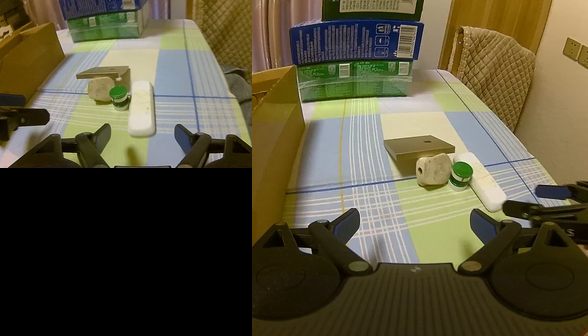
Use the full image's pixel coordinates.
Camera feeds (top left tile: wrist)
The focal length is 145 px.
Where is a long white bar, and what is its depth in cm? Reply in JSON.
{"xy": [142, 108], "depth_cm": 22.6}
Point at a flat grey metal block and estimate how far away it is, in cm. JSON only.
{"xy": [104, 72], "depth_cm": 25.9}
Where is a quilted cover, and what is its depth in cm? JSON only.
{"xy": [233, 26], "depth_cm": 47.4}
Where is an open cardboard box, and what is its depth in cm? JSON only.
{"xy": [26, 55], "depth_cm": 26.0}
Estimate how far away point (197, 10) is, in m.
0.478
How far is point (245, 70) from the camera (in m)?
0.533
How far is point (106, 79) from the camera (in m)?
0.246
